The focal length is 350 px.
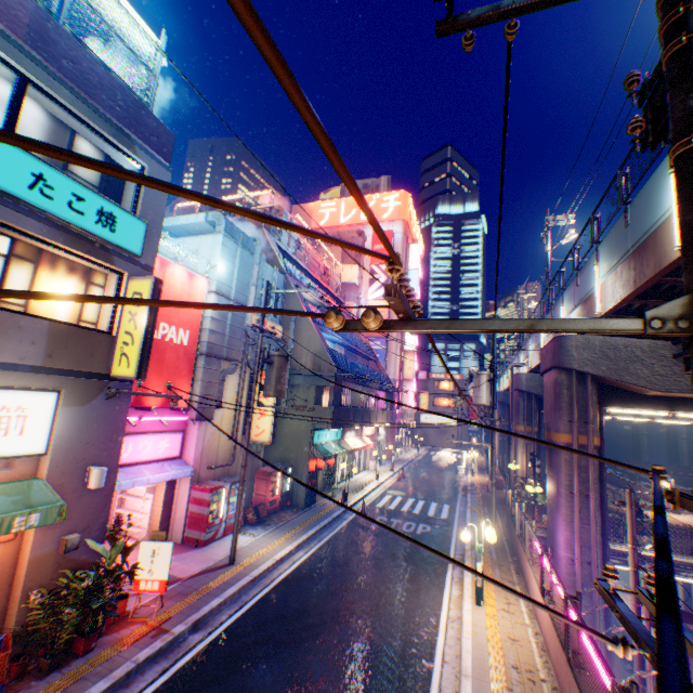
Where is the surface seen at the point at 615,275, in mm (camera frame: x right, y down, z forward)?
(8451, -2228, 10883)

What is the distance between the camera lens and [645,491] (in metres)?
26.5

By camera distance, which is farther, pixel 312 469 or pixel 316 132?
pixel 312 469

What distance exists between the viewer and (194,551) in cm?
1230

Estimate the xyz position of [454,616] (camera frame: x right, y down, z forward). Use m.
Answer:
(3.10, 7.78, 9.98)

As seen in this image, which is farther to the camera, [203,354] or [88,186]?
[203,354]

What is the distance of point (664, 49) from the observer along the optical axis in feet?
7.61

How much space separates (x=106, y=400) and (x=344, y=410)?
46.2 feet

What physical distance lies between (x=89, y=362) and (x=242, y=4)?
30.4 ft

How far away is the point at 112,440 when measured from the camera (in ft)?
27.7

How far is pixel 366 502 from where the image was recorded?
2112 centimetres

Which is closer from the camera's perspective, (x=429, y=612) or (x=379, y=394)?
(x=429, y=612)

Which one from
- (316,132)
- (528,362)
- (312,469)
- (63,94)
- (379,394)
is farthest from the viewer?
(379,394)

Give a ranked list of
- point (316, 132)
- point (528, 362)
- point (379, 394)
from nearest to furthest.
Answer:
point (316, 132), point (528, 362), point (379, 394)

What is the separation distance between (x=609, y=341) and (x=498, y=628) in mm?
11381

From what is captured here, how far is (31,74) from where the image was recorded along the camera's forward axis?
267 inches

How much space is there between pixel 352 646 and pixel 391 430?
31.2 meters

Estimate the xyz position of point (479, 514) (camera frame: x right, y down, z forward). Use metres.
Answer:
(7.57, 9.60, 19.77)

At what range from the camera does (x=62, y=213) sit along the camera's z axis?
726 cm

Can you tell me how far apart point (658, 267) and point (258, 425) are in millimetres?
14943

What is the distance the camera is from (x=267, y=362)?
12.0 metres

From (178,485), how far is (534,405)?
2562 cm

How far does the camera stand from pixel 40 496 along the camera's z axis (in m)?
6.75
